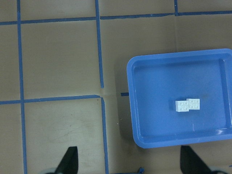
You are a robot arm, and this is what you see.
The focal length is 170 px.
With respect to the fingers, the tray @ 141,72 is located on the right.
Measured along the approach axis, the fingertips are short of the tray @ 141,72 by 363 mm.
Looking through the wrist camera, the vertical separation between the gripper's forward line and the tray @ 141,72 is 64 mm up.
